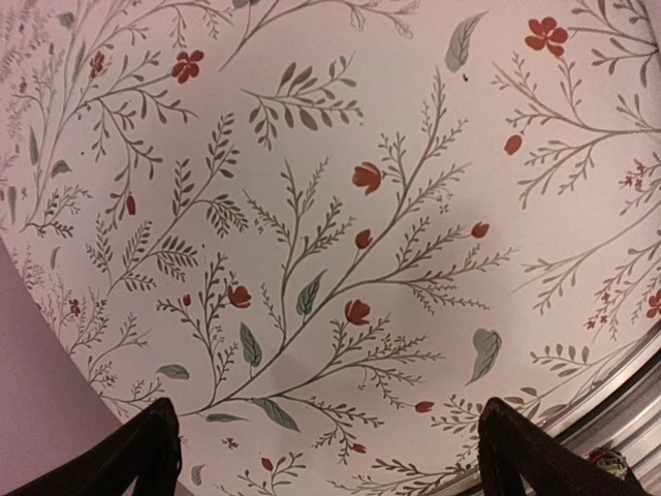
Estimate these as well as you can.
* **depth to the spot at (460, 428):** 14.6 centimetres.
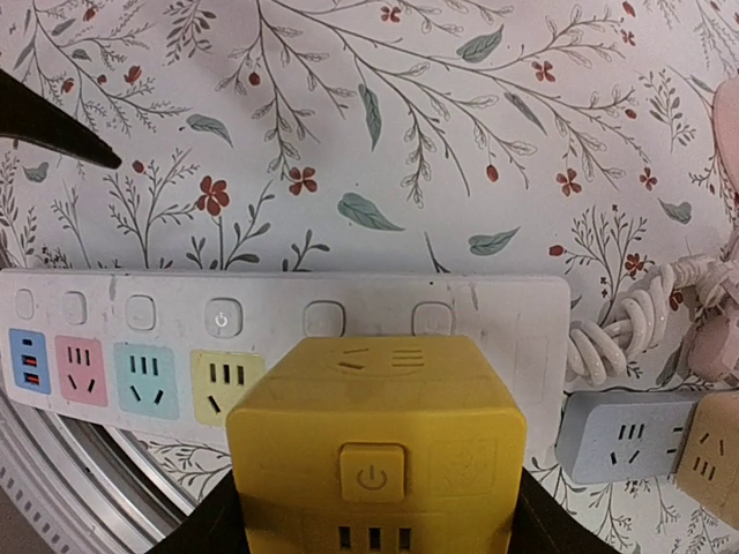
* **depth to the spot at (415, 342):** 11.9 centimetres.
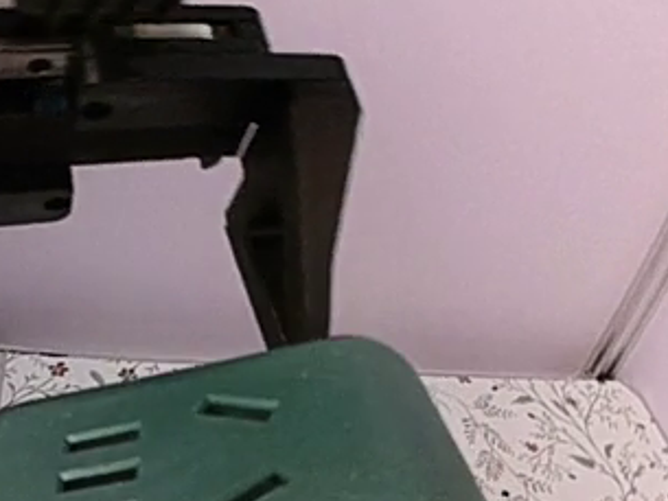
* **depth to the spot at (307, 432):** 6.9 centimetres.
